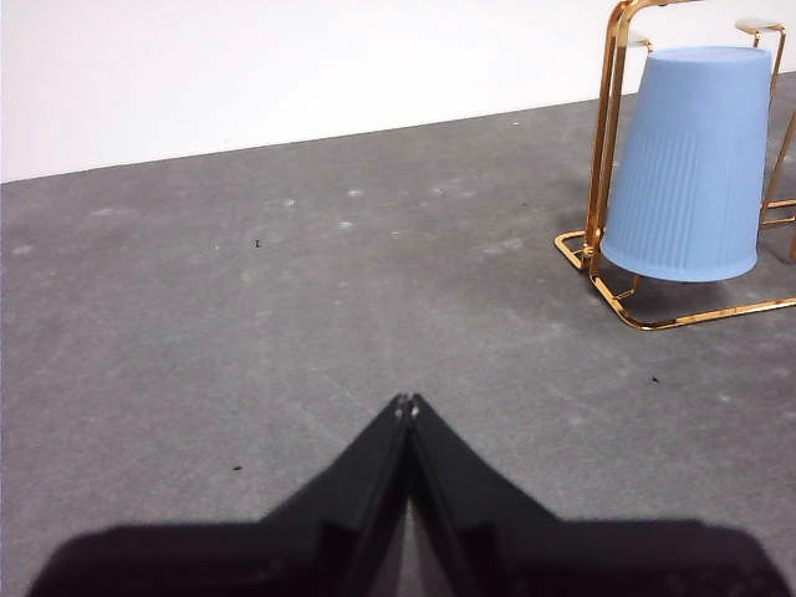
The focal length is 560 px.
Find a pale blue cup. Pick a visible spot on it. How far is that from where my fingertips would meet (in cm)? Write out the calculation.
Where the fingertips would meet: pixel (406, 413), depth: about 13.3 cm
Pale blue cup: pixel (684, 205), depth: about 28.7 cm
Forward = object depth - fingertip depth = 28.7 - 13.3 = 15.4 cm
Right of the fingertips: about 14.0 cm
Down from the fingertips: about -7.4 cm
Total distance = sqrt(forward^2 + right^2 + down^2) = sqrt(15.4^2 + 14.0^2 + (-7.4)^2) = 22.1 cm
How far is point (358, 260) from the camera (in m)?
0.437
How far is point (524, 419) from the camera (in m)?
0.287
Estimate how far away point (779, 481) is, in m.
0.244
